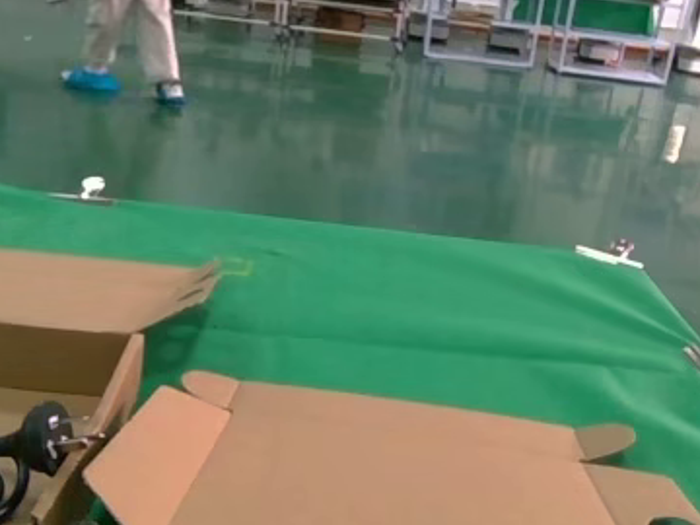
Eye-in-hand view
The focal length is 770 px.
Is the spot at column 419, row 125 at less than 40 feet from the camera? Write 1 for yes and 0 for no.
1
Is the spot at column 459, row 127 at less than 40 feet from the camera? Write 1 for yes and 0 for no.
1
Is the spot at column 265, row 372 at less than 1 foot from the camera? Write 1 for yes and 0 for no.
0
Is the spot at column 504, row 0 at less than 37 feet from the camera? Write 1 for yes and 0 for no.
1
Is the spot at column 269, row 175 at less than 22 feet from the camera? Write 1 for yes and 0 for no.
1
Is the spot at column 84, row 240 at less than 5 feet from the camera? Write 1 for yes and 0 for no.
1
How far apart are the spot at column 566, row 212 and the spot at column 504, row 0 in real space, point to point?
Roughly 10.2 feet
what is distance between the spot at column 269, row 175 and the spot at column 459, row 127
Roughly 5.3 feet
